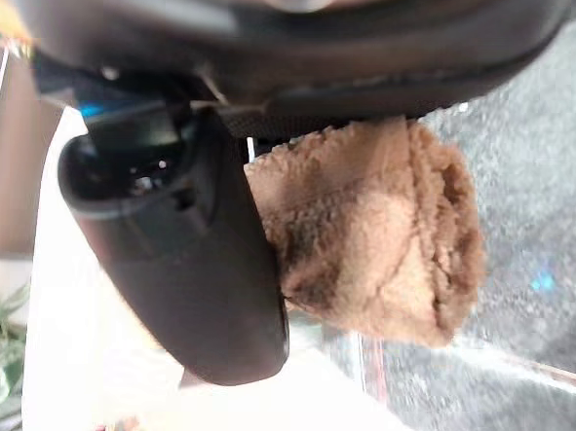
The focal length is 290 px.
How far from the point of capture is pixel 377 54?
4.9cm

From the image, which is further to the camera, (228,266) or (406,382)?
(406,382)

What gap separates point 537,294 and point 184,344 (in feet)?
1.504

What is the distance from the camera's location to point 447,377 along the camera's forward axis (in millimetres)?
421

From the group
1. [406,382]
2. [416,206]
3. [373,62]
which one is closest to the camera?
[373,62]

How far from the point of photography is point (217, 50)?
0.048m

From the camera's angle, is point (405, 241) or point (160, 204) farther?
point (405, 241)

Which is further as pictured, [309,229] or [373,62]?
[309,229]

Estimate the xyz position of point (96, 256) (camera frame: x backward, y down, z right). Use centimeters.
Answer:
(-5.8, 0.8, -3.7)

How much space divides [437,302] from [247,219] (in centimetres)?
5.5

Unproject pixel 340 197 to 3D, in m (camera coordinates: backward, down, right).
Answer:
(-0.077, -0.005, 0.014)

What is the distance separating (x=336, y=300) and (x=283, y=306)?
0.016 meters

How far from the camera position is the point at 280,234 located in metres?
0.083

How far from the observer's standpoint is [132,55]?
1.91 inches

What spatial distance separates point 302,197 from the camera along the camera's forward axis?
0.080m

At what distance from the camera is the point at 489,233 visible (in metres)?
0.412

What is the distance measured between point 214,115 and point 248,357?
0.214 ft

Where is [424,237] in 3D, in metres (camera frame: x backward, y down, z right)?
(-0.076, 0.006, 0.035)

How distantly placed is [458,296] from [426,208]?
26 mm

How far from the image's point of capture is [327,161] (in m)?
0.077

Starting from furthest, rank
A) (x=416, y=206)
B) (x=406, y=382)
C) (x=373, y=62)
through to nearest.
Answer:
(x=406, y=382)
(x=416, y=206)
(x=373, y=62)

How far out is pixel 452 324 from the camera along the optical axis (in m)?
0.078

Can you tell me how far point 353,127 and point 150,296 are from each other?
2.41 inches
